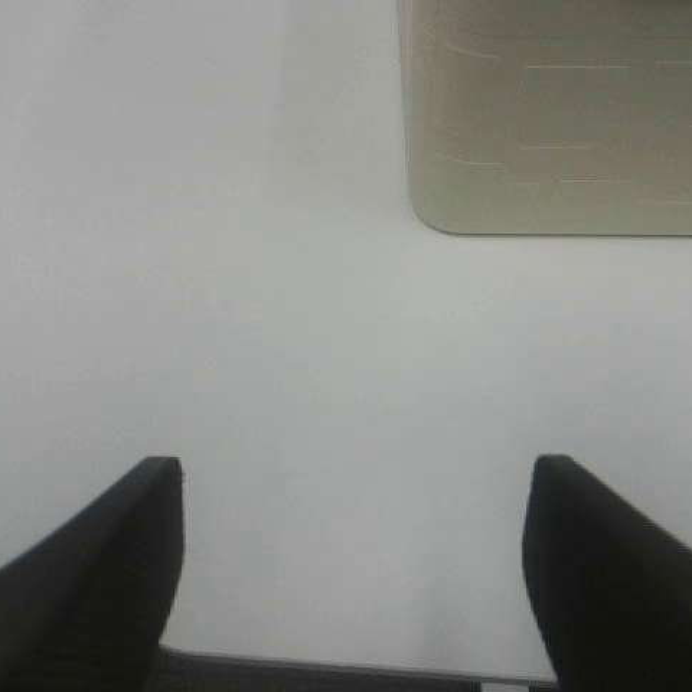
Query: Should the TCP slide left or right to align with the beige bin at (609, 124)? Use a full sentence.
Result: To bring the tool in line with the beige bin at (609, 124), nudge it right.
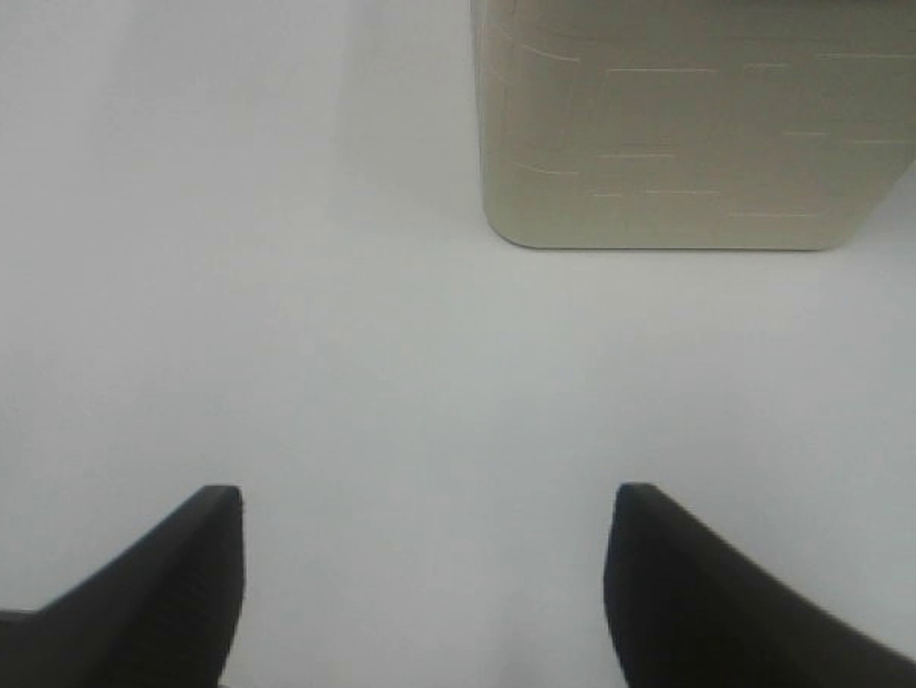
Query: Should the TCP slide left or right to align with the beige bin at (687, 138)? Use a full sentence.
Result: To bring the tool in line with the beige bin at (687, 138), nudge it right.
